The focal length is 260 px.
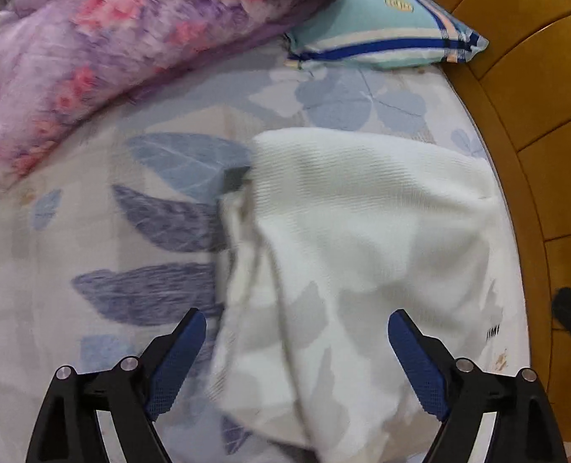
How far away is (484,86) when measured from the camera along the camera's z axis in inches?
13.47

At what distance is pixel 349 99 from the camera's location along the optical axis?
350 mm

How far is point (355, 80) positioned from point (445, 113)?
19.1 cm

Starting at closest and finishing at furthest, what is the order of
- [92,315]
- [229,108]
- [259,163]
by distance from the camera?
[259,163] → [92,315] → [229,108]

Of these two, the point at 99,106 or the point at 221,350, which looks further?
the point at 99,106

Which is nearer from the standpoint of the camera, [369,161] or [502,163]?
[369,161]

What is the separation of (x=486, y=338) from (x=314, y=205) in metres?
0.223

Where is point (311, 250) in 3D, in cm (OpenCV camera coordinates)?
(1.7, 1.3, 17.0)

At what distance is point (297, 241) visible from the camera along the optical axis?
169 millimetres

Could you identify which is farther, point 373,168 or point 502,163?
point 502,163

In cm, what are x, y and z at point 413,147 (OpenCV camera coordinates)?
(10.3, -7.0, 18.2)

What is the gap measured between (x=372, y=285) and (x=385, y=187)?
0.234ft

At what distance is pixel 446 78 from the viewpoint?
41.5cm

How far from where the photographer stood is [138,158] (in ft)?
0.941

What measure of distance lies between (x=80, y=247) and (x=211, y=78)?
301 millimetres

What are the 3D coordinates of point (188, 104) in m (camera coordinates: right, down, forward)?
(-0.139, -0.181, 0.314)

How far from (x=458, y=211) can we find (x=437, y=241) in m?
0.035

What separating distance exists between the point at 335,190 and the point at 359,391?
0.501ft

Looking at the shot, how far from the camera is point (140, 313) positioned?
0.249 metres

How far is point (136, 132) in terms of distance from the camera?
29.4 cm

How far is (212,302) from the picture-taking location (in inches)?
10.57

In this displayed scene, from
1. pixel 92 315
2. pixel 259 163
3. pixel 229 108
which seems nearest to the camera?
pixel 259 163

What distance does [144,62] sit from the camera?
0.765 feet
